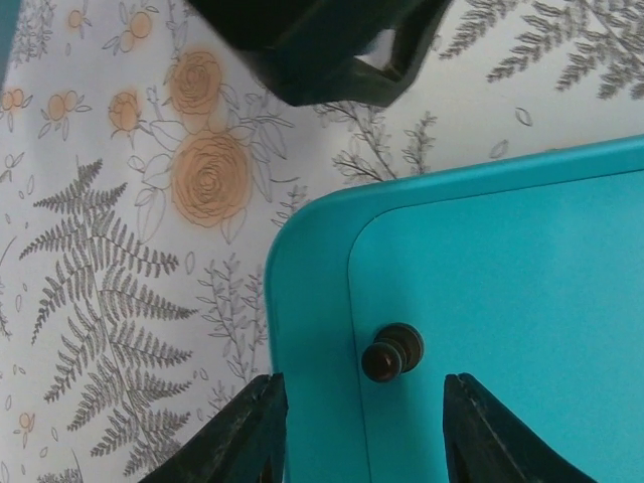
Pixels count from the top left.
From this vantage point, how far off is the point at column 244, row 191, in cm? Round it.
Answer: 18cm
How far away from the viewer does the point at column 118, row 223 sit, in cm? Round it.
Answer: 20cm
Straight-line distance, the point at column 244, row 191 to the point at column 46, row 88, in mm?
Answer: 129mm
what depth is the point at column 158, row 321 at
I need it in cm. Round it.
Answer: 19cm
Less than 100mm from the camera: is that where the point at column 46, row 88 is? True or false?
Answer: False
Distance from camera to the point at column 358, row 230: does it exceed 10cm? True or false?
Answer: True
